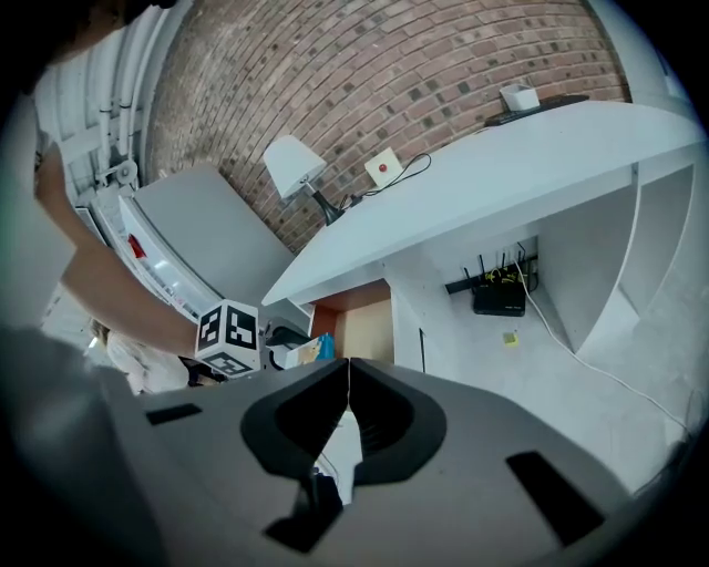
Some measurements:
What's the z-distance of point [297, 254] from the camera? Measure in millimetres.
about 1125 millimetres
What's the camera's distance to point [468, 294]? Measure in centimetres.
about 85.7 centimetres
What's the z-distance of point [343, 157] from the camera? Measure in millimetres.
about 641 millimetres
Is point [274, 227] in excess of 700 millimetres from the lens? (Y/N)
Y
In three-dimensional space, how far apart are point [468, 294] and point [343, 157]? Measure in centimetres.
about 95.7 centimetres
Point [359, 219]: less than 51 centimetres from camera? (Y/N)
Y
